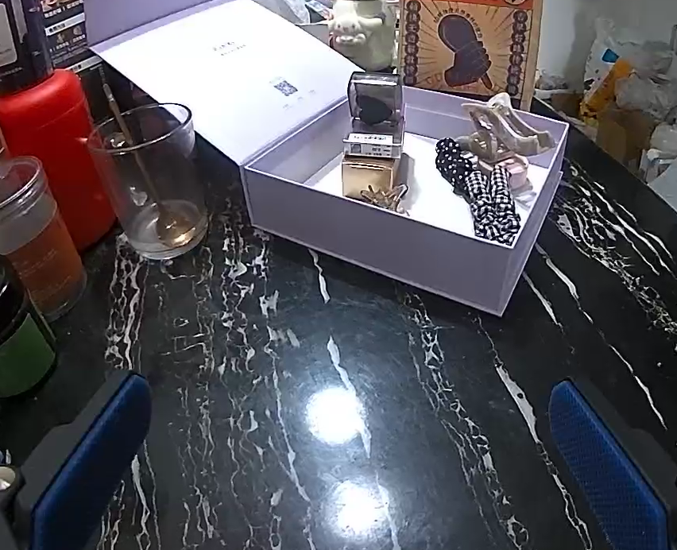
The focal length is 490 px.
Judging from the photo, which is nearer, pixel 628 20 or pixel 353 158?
pixel 353 158

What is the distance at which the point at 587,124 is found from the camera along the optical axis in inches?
77.32

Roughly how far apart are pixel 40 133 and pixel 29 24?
92 mm

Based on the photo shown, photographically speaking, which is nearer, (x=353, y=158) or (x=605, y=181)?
(x=353, y=158)

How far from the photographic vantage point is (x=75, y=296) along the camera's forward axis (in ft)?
1.16

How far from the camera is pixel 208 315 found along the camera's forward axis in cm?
34.3

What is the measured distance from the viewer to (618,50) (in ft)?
5.86

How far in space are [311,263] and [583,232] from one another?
0.24 meters

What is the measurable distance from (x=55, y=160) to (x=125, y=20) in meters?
0.18

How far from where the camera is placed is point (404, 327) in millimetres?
326

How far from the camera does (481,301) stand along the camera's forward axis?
1.073ft

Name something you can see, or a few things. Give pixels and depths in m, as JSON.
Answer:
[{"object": "spoon", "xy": [175, 230], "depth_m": 0.377}]

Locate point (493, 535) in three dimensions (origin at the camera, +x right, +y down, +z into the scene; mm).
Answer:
(77, 135, 216)

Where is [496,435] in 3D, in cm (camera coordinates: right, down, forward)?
(9.0, 9.4, 26.0)

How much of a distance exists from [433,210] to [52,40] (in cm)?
41.4

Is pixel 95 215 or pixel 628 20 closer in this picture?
pixel 95 215

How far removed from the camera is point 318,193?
0.35 metres

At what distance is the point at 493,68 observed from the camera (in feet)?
1.54
